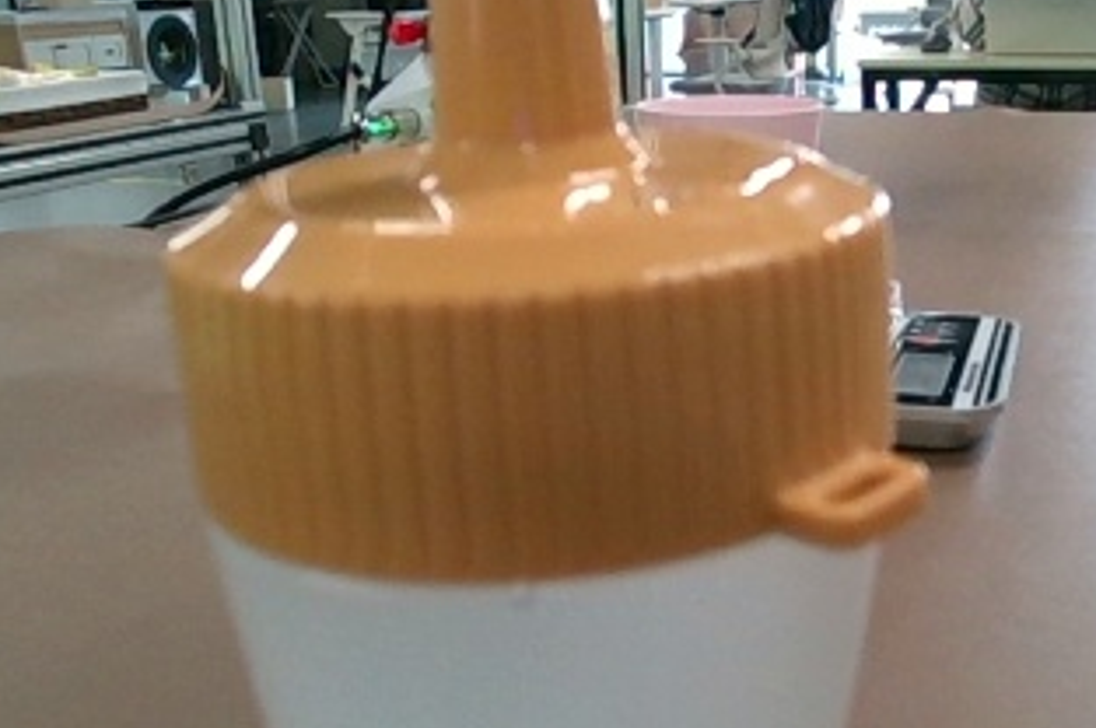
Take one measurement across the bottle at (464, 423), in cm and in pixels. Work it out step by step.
Physical size: about 4.8 cm
Edge pixels: (196, 463), (889, 361)
Size in the image = sqrt((889 - 196)^2 + (463 - 361)^2) = 700 px
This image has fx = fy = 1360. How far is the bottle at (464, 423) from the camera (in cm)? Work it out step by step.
Distance from the camera = focal length * physical size / size in the image = 1360 * 4.8 / 700 = 9.3 cm
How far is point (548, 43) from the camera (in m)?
0.095
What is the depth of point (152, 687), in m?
0.350
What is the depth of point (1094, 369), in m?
0.613
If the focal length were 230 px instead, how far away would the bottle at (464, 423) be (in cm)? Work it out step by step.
Distance from the camera = focal length * physical size / size in the image = 230 * 4.8 / 700 = 1.6 cm
